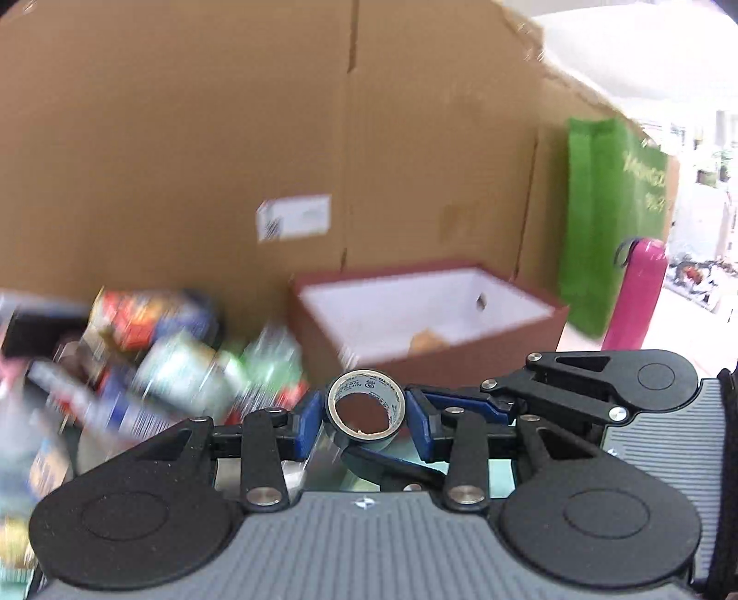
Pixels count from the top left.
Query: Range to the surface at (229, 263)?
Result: 33.9 centimetres.
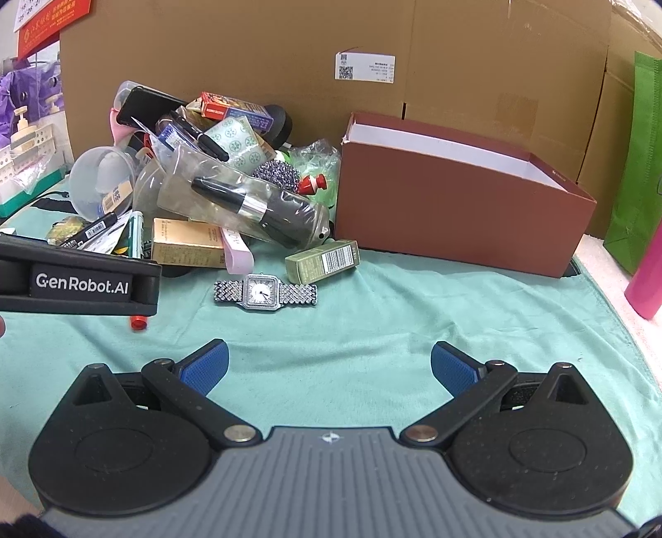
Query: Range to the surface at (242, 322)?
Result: 21.3 centimetres.
